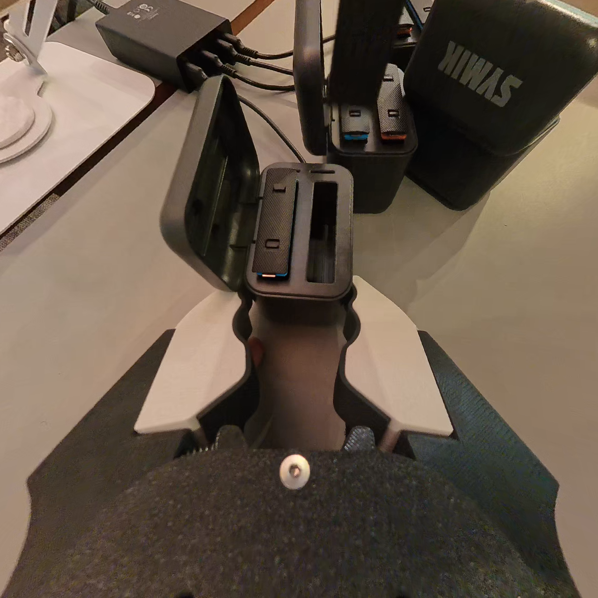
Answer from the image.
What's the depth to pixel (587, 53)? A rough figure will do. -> 4 inches
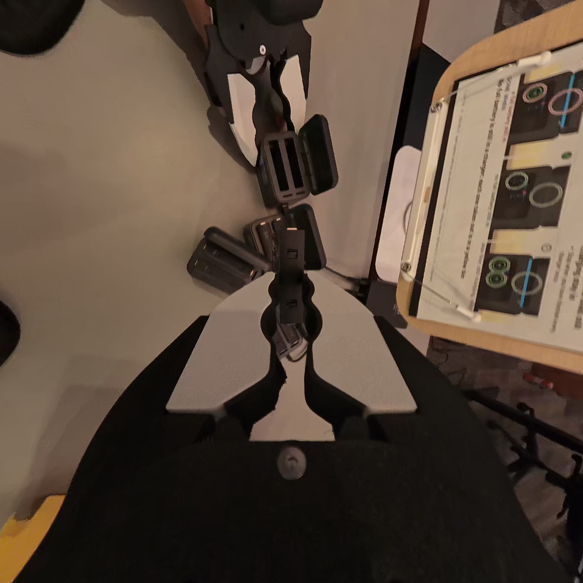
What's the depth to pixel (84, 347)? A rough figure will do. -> 11 inches
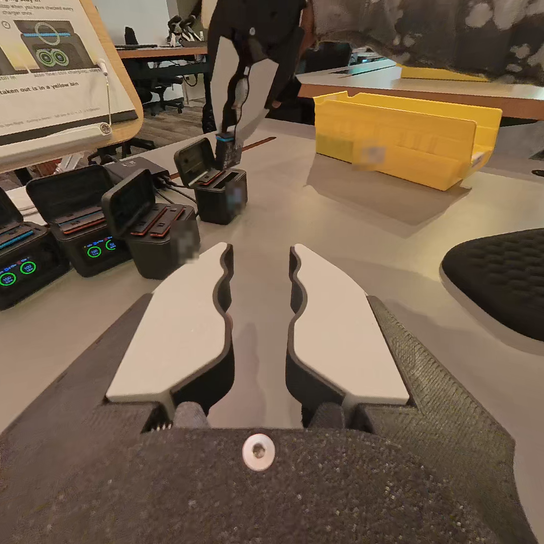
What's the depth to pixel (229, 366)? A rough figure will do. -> 3 inches
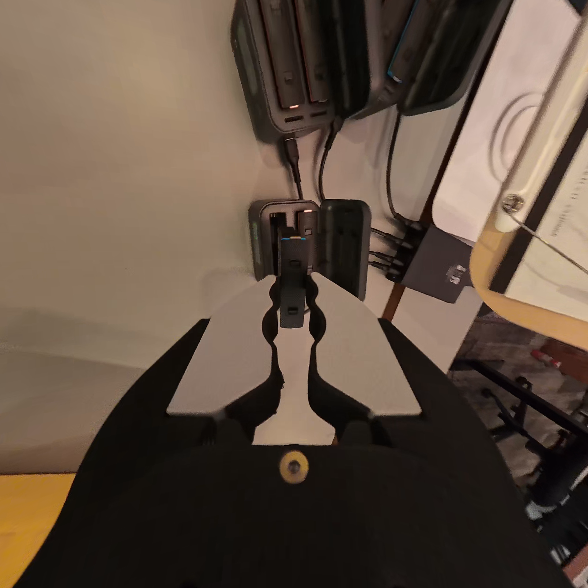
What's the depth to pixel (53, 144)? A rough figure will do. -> 6 inches
